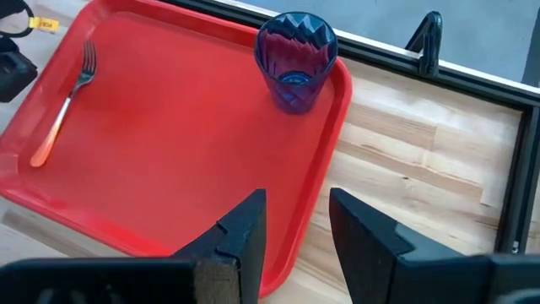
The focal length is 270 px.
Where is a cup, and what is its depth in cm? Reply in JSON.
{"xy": [295, 59], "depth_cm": 37.0}
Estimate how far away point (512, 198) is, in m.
0.339
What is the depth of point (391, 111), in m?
0.388
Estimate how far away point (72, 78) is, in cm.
43.5
